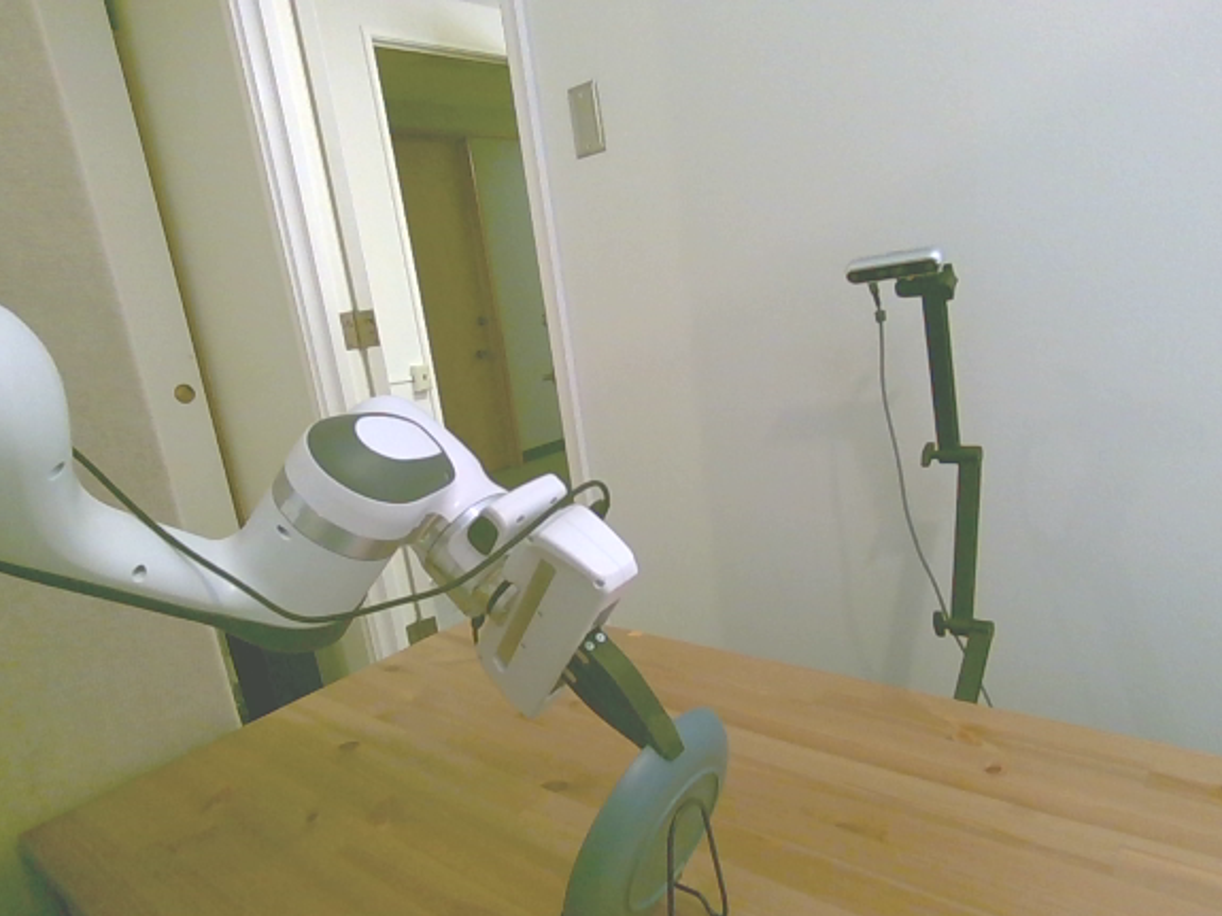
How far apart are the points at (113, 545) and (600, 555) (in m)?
0.293
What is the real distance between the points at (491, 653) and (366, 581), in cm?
13.0
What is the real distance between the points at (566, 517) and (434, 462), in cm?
10.1
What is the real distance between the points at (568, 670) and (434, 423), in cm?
21.7
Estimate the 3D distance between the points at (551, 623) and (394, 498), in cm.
14.0
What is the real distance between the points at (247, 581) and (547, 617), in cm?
20.1
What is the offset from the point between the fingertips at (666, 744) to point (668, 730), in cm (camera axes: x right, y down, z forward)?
0.1, -1.1, -0.4
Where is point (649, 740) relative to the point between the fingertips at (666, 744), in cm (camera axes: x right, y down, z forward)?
-1.2, -0.5, -0.7
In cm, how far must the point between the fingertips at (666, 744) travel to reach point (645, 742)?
1.5
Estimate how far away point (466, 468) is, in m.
0.630
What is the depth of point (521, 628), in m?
0.617
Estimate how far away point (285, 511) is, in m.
0.539
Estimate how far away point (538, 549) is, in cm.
56.1
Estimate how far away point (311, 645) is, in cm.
58.7
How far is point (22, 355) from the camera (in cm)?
40.5
